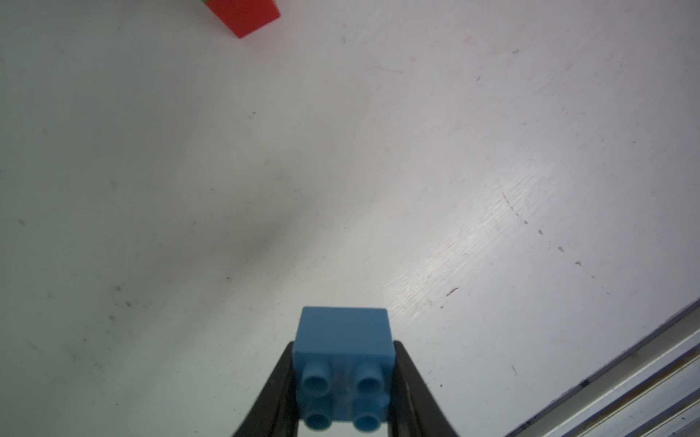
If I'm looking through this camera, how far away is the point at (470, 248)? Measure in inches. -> Roughly 6.9 in from the viewpoint.
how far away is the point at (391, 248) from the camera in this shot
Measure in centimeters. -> Somewhere near 17.9 cm.
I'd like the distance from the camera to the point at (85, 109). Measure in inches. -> Around 7.1 in.
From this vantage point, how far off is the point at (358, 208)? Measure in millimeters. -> Maybe 176 mm.
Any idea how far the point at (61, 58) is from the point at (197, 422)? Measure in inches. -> 11.5 in
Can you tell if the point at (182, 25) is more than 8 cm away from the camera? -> yep
